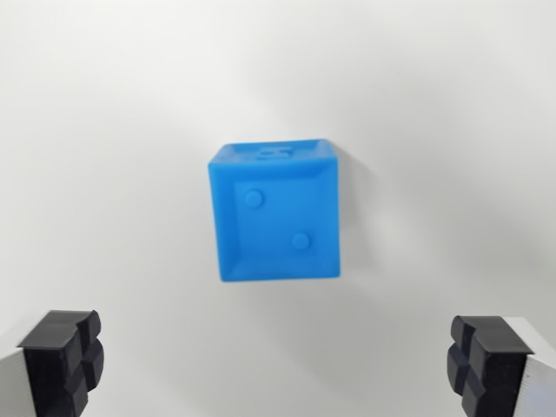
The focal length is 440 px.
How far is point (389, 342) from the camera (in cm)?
25.7
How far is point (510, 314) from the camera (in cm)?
25.2
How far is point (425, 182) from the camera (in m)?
0.231
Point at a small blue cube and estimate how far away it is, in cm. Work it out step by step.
Position in the image: (274, 190)
Endpoints: (214, 213), (337, 207)
Apparent size = sqrt((337 - 214)**2 + (213 - 207)**2) = 123 px
Real size ~ 5.0 cm
Distance from the camera = focal length * real size / apparent size = 440 * 5.0 / 123 = 17.9 cm
